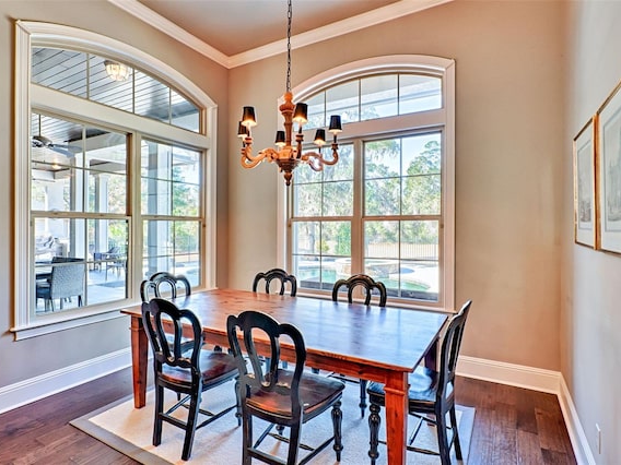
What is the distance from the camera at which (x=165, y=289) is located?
4234mm

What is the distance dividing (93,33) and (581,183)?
4068 mm

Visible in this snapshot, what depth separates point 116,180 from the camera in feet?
12.1

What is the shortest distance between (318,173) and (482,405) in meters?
2.83

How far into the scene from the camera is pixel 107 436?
2.43 metres

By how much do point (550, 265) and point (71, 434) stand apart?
3821mm

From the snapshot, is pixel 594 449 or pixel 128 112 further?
pixel 128 112

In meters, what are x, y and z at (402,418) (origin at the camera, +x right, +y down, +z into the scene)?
(0.44, 0.89, 1.73)

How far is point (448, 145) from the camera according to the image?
343cm

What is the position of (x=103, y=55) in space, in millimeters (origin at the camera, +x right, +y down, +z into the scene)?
(-1974, -1696, 3505)

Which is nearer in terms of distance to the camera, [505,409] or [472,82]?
[505,409]

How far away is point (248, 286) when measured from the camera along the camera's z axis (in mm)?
4759

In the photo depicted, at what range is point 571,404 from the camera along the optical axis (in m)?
2.51

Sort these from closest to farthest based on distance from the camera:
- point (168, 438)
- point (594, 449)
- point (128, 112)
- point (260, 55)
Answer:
point (594, 449), point (168, 438), point (128, 112), point (260, 55)

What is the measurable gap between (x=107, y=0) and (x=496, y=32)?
357cm

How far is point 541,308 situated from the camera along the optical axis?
307cm

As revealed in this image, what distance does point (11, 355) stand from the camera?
2871mm

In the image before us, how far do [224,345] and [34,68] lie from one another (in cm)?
278

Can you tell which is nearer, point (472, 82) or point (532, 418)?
point (532, 418)

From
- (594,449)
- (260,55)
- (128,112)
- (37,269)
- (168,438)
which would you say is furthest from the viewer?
(260,55)

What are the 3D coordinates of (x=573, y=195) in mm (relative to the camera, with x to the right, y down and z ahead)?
(1823, -255, 2495)

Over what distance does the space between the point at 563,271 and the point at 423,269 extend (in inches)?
46.1

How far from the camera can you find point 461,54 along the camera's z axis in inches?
133
